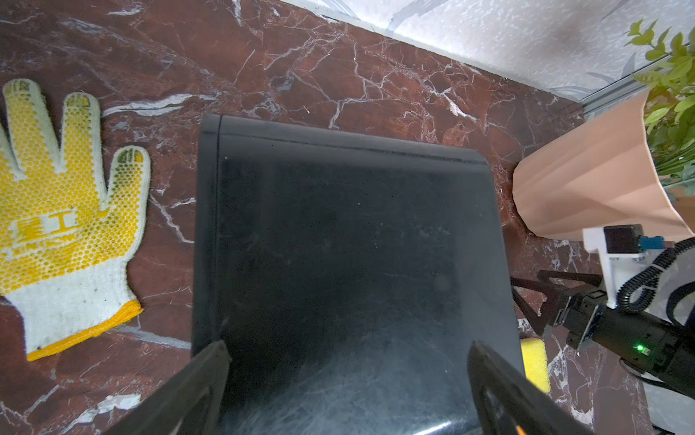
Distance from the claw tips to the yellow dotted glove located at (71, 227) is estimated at 28.7 cm.
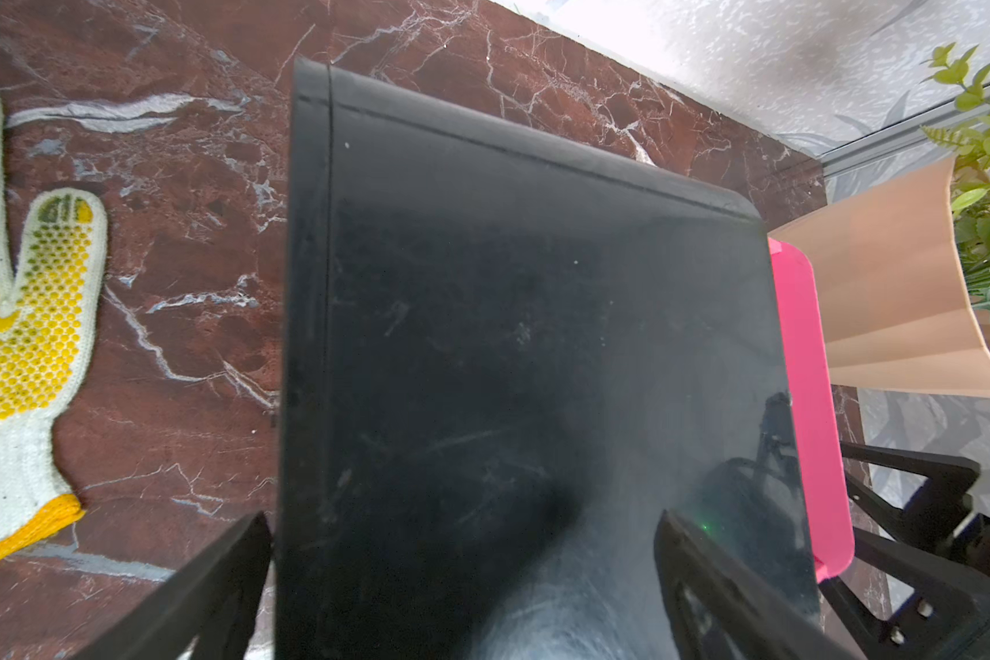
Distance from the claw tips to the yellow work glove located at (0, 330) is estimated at 24.1 cm.
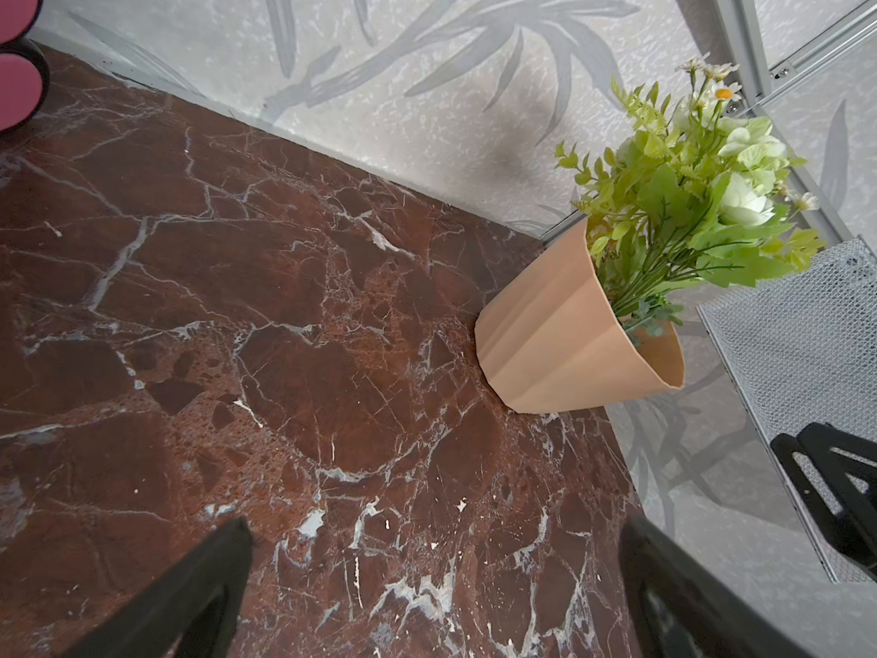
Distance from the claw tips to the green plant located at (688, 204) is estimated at 33.1 cm.
